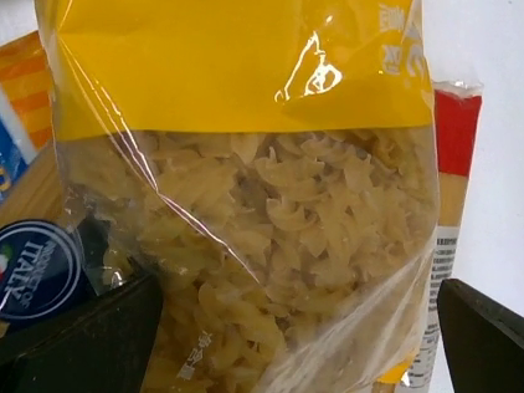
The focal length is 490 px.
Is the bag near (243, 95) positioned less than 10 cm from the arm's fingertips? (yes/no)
Yes.

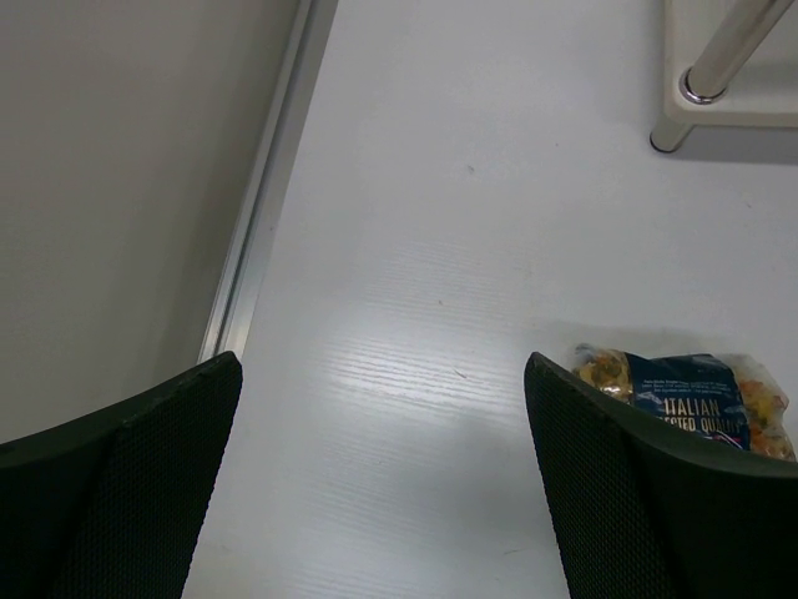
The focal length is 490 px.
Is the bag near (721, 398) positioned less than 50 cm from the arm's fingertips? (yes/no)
Yes.

